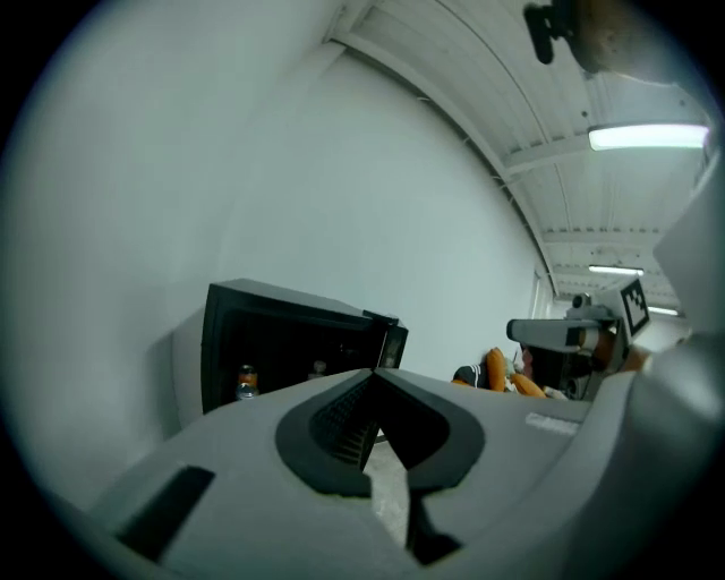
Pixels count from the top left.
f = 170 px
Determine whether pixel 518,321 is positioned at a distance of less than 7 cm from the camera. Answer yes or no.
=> No
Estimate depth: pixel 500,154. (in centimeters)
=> 125.2 cm
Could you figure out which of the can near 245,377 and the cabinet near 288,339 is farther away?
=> The cabinet
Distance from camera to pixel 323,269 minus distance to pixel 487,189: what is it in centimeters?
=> -69.3 cm
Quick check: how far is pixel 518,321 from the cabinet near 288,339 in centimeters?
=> 63.1 cm
